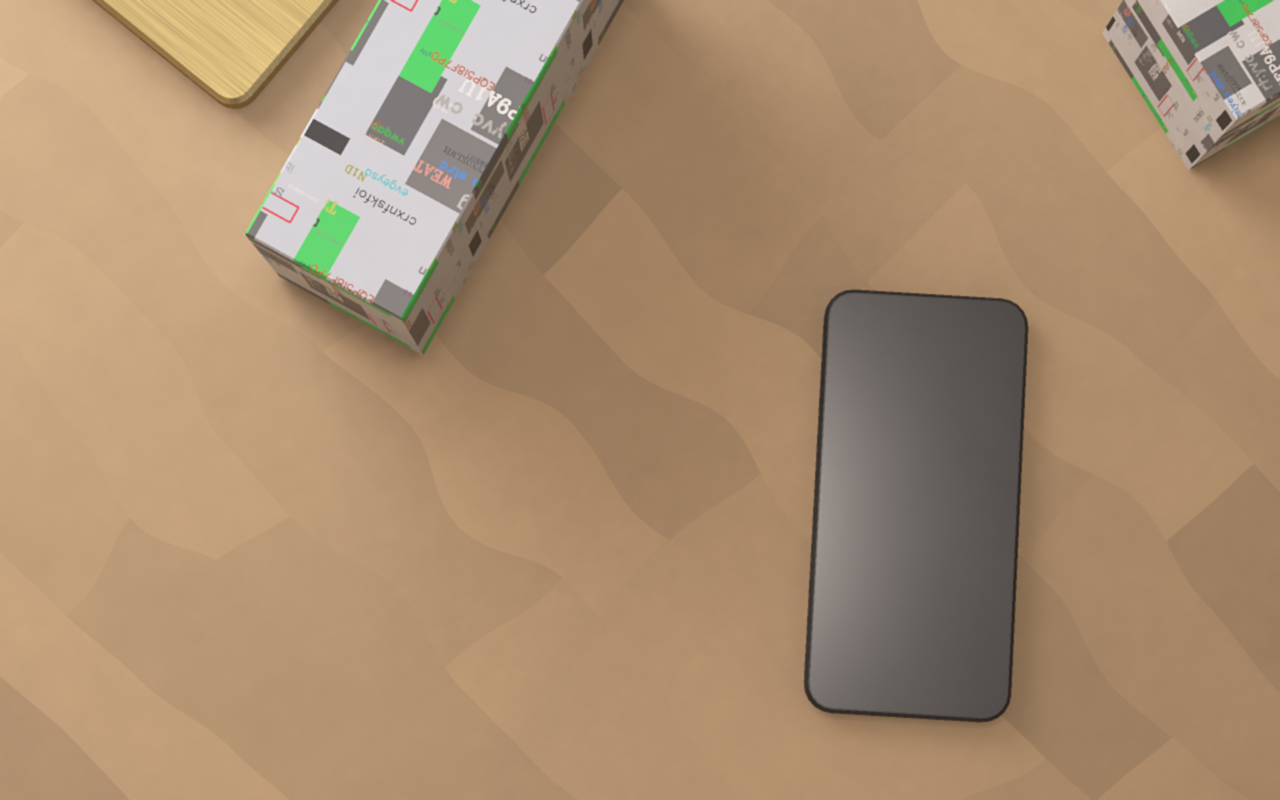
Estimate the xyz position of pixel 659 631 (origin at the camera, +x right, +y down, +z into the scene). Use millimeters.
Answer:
(7, 87, 1089)

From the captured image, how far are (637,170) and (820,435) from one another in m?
0.125

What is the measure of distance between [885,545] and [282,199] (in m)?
0.261

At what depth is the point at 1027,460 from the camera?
109.5 centimetres

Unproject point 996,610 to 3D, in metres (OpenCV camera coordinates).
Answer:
(0.134, 0.079, 1.081)

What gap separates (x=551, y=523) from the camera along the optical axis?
1094 mm

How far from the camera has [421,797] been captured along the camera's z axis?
1.082m

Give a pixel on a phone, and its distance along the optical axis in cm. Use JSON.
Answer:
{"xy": [916, 506], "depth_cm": 108.5}

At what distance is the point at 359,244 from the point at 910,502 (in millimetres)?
233

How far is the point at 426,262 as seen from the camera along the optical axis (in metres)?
1.009

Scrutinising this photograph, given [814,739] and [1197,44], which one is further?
[814,739]

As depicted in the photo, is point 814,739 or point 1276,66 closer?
point 1276,66

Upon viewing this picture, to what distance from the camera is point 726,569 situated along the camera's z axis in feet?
3.580

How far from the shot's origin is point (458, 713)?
1.086m

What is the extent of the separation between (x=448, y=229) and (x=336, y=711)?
19.8 cm

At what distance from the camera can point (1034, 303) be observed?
1.102 meters

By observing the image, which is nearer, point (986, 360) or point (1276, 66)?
point (1276, 66)

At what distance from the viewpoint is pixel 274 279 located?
1105 mm
